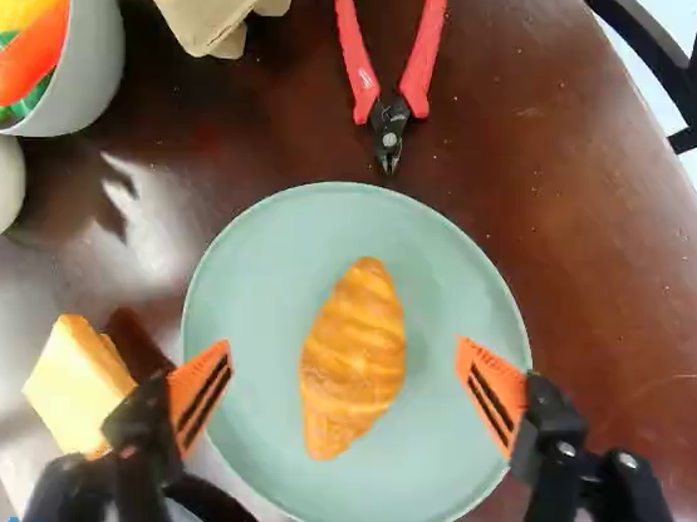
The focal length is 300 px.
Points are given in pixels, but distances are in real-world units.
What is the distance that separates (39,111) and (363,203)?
246 mm

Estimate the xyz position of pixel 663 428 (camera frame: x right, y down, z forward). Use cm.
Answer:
(18.6, 9.8, 16.5)

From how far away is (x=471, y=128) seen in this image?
0.195m

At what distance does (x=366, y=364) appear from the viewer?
16.9 centimetres

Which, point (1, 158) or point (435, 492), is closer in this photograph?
point (435, 492)

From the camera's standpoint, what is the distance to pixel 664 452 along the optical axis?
0.164m

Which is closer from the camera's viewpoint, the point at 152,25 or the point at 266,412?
the point at 266,412

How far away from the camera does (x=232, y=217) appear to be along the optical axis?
24.5cm

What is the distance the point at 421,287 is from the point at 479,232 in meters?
0.050

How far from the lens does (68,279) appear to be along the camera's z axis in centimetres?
30.3

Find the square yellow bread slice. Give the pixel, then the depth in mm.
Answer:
(70, 382), 253 mm

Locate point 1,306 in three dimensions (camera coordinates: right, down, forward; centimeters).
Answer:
(-41.9, 5.4, 33.9)

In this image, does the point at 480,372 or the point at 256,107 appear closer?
the point at 480,372

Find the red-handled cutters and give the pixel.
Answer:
(389, 114)

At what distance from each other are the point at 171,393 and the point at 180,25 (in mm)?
221

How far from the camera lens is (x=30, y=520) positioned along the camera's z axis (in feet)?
0.247

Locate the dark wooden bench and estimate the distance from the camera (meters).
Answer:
[607,350], 0.174 meters

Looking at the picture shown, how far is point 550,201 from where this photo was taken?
0.183 meters

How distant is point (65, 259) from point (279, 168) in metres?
0.260

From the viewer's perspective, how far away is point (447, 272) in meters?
0.187
